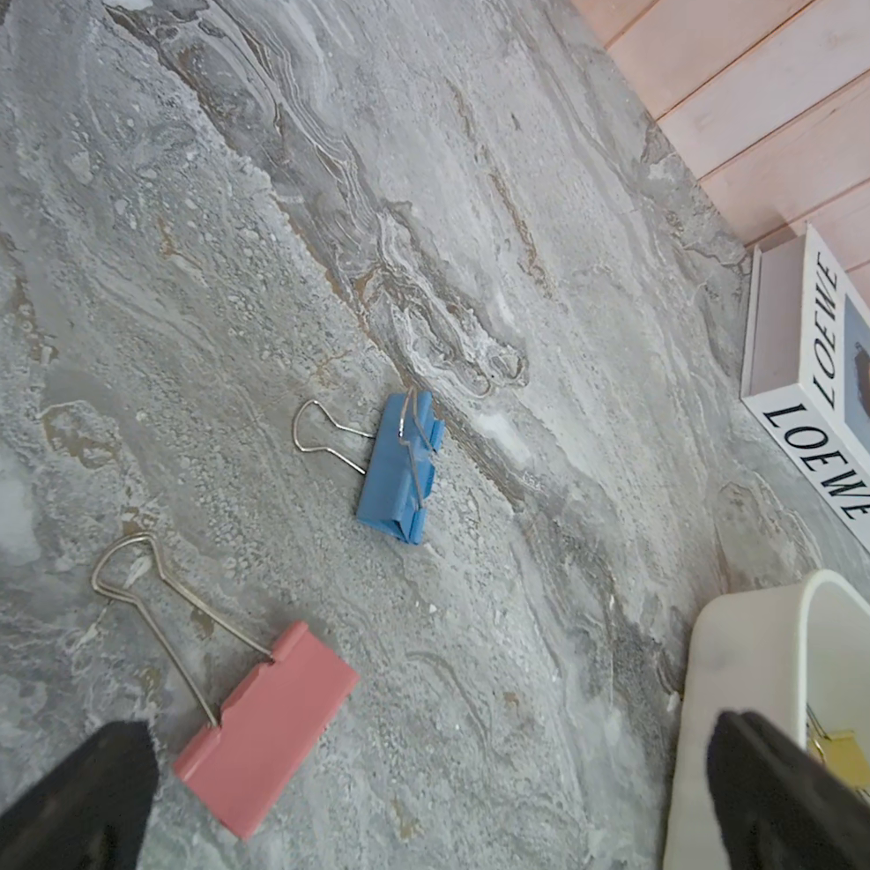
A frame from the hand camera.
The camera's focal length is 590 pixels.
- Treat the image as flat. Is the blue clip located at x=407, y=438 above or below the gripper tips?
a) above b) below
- a) above
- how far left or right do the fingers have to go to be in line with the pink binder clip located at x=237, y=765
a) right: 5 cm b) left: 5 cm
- b) left: 5 cm
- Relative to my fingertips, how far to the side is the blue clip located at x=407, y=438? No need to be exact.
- left: 1 cm
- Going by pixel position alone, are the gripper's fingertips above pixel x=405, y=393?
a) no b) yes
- a) no
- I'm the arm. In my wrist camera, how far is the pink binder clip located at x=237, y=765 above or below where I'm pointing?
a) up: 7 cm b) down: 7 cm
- b) down: 7 cm
